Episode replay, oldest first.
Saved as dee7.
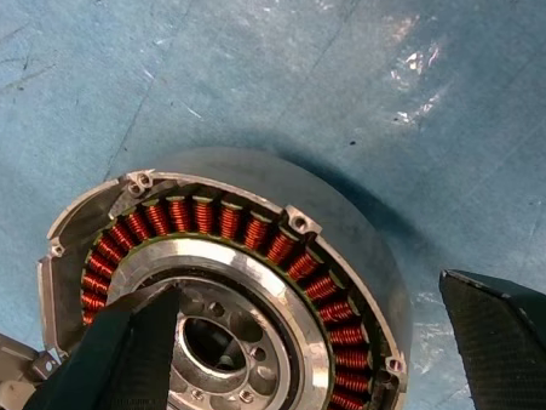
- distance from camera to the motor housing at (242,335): 114 millimeters.
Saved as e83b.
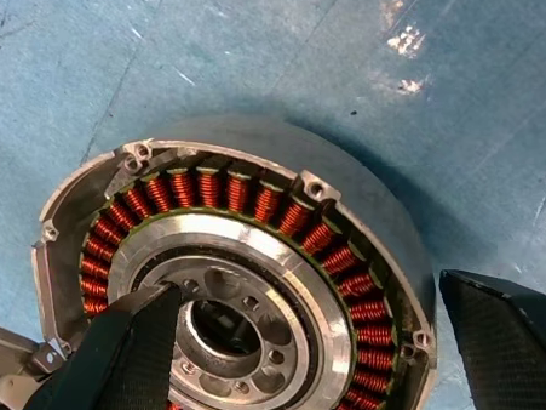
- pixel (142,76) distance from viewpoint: 124 millimeters.
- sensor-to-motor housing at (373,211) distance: 96 millimeters.
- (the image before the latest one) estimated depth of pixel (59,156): 150 millimeters.
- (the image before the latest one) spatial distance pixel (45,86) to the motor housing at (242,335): 94 millimeters.
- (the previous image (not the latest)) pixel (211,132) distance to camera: 128 millimeters.
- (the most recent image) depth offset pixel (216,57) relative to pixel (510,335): 40 millimeters.
